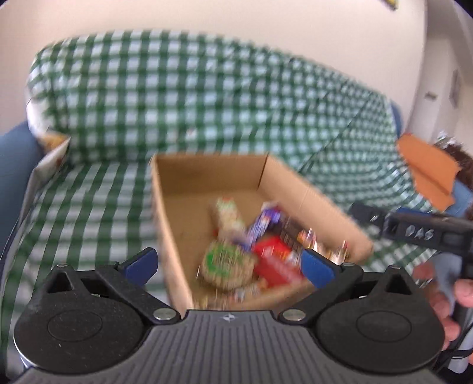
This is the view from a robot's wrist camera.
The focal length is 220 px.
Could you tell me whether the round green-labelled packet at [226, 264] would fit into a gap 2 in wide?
No.
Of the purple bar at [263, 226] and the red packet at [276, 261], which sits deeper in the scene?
The purple bar, it's more distant.
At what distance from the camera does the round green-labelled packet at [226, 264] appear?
Roughly 31.9 cm.
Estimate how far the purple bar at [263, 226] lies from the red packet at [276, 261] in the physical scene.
approx 9.2 cm
